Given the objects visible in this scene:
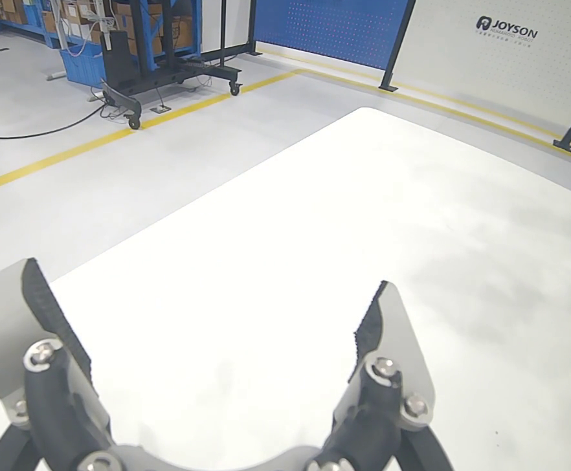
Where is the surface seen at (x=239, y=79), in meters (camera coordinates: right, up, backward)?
(-0.409, 1.394, -2.877)

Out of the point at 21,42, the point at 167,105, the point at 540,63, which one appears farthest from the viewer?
the point at 21,42

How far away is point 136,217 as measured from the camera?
1.305 metres

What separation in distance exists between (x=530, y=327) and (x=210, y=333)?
1.201 ft

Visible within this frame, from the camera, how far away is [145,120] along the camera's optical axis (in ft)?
6.692

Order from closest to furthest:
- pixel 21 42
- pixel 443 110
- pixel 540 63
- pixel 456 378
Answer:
pixel 456 378 < pixel 540 63 < pixel 443 110 < pixel 21 42

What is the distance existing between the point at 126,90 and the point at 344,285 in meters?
2.251

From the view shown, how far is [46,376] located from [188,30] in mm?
3397

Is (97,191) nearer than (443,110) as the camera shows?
Yes

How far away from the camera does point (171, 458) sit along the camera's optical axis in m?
0.197

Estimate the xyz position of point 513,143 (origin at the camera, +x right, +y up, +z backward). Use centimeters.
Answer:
(161.6, 65.3, -255.9)

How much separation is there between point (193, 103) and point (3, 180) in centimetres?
144.1

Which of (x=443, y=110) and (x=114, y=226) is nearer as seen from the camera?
(x=114, y=226)

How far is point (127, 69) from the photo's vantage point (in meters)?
2.021

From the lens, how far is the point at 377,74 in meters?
3.133

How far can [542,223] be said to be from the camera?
22.77 inches

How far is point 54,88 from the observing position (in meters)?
2.281

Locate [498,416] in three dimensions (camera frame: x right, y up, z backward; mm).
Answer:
(193, -162, -293)

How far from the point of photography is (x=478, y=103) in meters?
2.858

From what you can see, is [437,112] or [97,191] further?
[437,112]

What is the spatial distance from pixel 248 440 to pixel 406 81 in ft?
11.085

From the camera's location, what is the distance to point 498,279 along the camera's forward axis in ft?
1.451

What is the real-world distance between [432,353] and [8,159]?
2131mm
